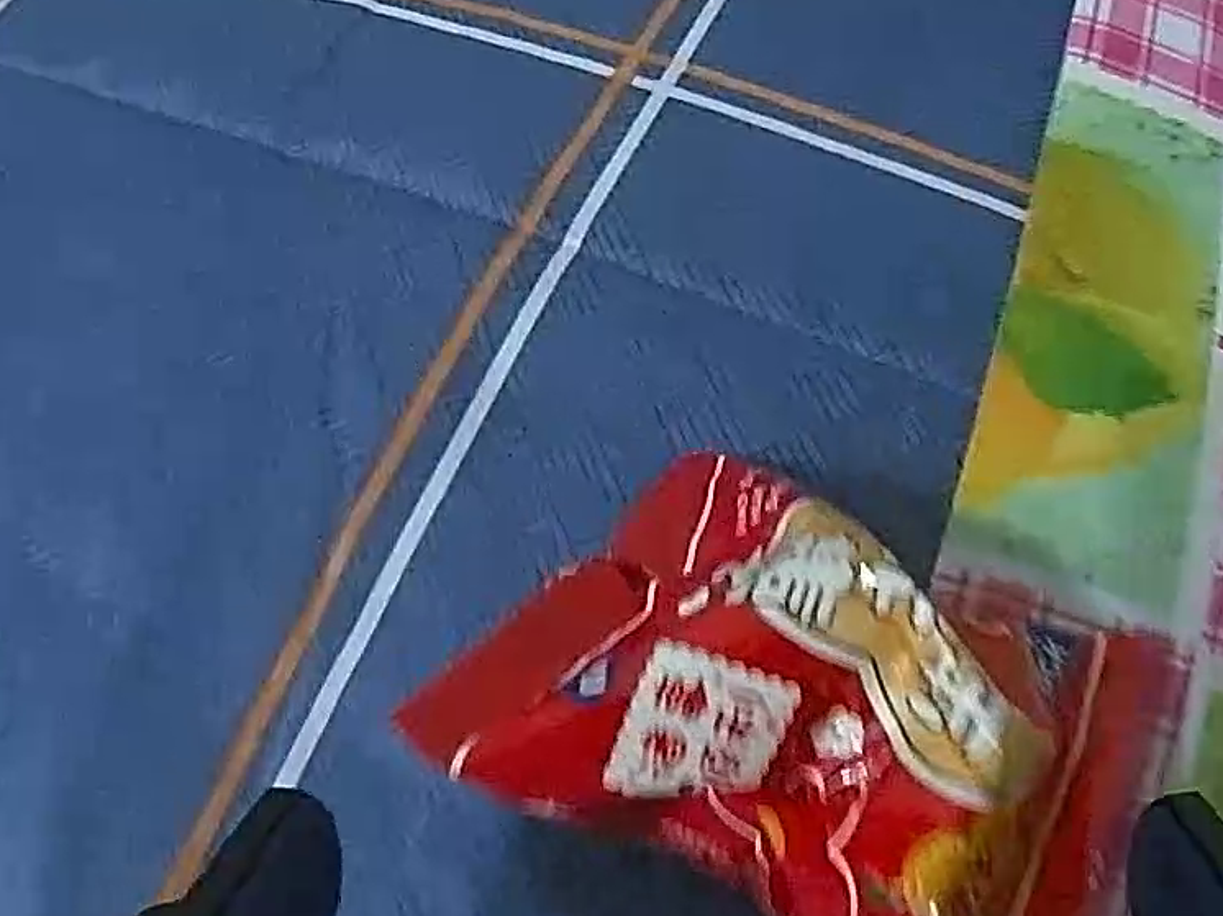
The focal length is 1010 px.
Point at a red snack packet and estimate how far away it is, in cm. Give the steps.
Pixel: (735, 685)
Opposite edges: (723, 876), (909, 576)
Apparent span = √((909 − 723)² + (876 − 576)²) = 353 px
Actual span ≈ 4.3 cm
Depth = focal length × actual span / apparent span = 1010 × 4.3 / 353 = 12.3 cm
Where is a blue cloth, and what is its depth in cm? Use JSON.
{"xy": [15, 464], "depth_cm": 16.1}
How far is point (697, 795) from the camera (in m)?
0.114
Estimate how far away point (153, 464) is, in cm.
16.3
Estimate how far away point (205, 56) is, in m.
0.200
